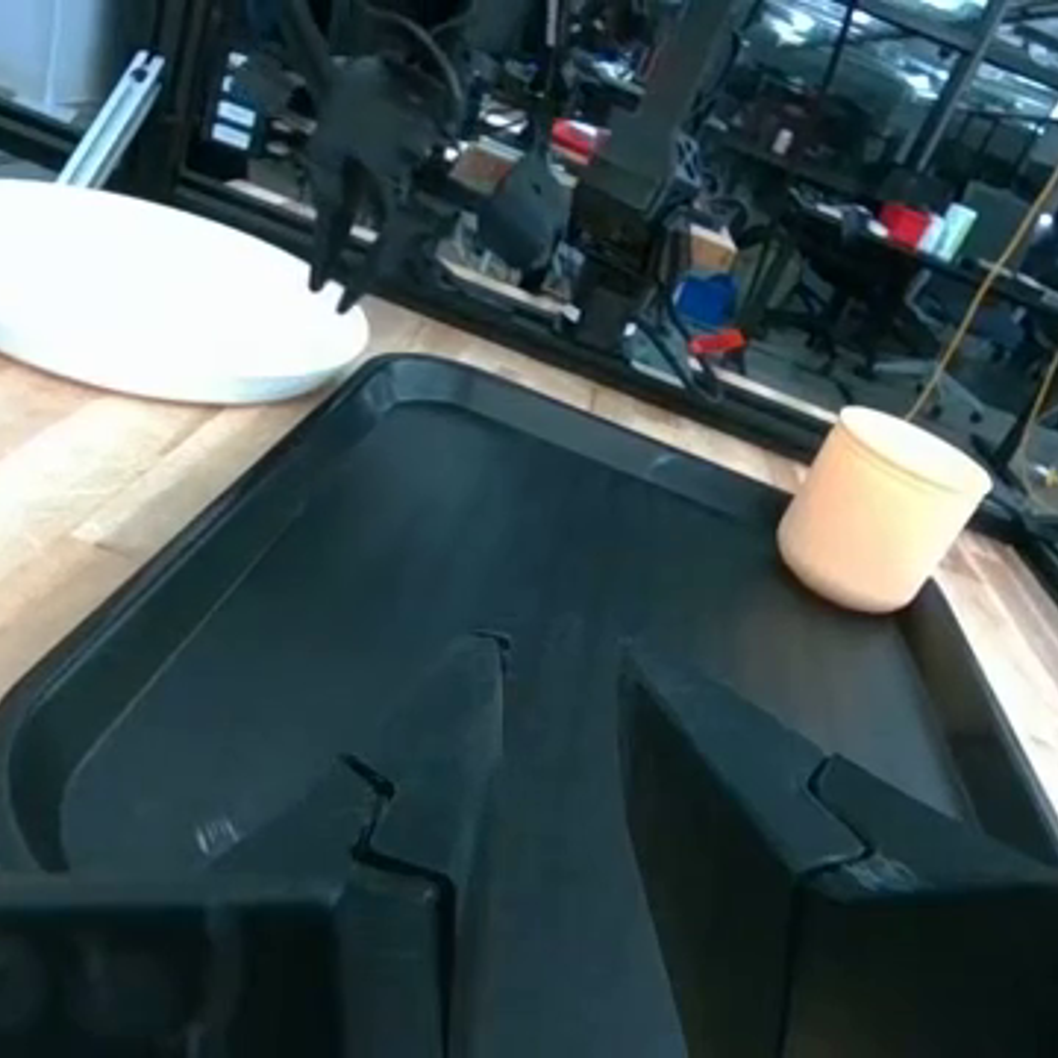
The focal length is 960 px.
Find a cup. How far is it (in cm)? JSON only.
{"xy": [889, 498], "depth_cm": 49.4}
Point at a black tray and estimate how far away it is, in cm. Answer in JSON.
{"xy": [451, 512], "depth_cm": 46.3}
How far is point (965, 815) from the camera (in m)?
0.381
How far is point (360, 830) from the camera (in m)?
0.064
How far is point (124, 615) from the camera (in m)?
0.294
